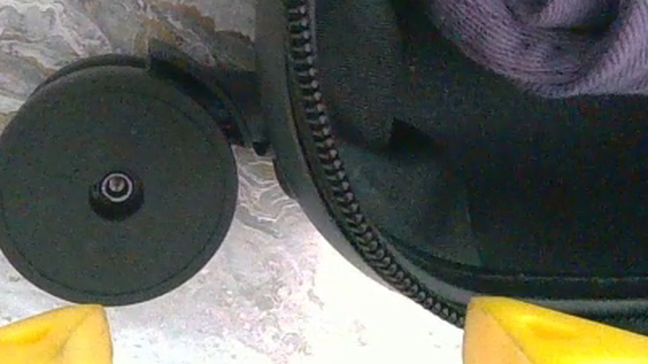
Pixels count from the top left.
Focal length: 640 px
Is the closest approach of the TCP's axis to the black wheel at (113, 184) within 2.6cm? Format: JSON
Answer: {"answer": false}
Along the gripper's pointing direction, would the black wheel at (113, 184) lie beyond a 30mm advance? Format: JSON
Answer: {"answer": true}
